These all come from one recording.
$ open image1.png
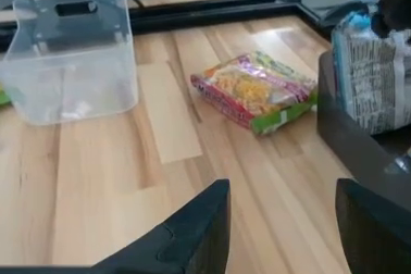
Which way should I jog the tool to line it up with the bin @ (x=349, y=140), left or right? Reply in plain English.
Right, no doubt.
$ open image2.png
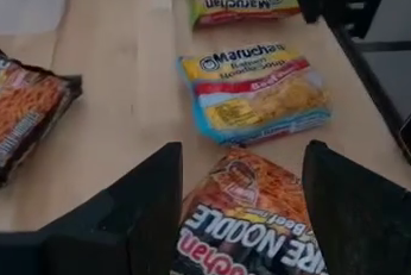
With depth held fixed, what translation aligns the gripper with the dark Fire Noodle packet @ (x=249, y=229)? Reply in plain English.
About 1.4 centimetres right and 12.0 centimetres down.
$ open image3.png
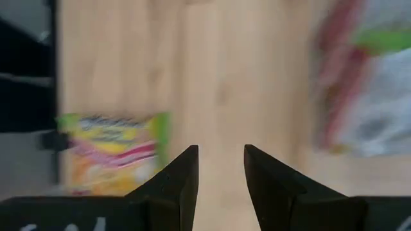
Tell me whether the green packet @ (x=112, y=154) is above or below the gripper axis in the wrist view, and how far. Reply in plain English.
Offset is 7.3 centimetres down.
